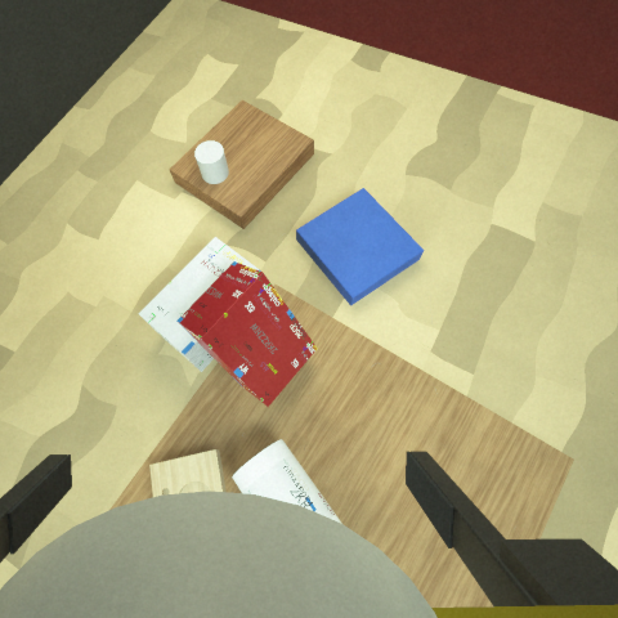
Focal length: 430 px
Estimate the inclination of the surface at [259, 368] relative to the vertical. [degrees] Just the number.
33
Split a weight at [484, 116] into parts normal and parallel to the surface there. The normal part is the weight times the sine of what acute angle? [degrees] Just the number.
90
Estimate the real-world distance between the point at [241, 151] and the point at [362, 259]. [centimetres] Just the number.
19.8
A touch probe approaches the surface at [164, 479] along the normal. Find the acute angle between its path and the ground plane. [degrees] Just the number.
90
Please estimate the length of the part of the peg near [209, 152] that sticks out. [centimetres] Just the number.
3.4
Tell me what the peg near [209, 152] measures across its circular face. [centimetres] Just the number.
3.2
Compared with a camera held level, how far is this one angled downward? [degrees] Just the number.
68
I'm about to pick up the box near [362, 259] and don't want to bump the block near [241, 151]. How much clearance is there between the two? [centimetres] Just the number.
5.8
